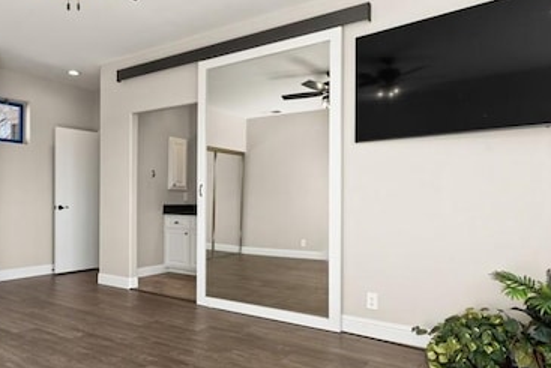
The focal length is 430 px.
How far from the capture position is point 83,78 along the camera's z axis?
586 centimetres

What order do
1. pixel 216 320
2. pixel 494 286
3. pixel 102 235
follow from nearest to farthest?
pixel 494 286 < pixel 216 320 < pixel 102 235

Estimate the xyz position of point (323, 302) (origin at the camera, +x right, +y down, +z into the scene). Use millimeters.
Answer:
(382, 1027, 3825)

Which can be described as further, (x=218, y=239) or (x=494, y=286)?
(x=218, y=239)

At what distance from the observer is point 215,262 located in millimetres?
4412

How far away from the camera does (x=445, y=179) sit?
11.2 ft

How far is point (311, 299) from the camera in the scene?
12.9 ft

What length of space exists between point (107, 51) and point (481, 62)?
372 cm

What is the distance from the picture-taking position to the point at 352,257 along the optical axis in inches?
145

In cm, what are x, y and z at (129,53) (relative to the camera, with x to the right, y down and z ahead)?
(-173, -153, 495)

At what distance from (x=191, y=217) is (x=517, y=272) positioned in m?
3.64

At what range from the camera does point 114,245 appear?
16.8 feet

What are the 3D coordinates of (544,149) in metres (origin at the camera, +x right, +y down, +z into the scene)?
(1.65, -0.20, 3.15)

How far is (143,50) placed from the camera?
4.88 meters

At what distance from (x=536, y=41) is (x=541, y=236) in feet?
4.00

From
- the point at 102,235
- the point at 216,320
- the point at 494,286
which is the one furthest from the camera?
the point at 102,235

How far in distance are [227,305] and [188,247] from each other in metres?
1.66

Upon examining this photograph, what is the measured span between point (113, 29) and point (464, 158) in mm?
3332

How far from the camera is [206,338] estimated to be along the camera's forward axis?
10.9ft

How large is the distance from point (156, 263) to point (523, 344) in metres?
4.32

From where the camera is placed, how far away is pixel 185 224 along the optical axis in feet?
18.8

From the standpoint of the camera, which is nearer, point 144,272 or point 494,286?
point 494,286

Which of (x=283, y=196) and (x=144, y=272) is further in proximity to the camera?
(x=144, y=272)
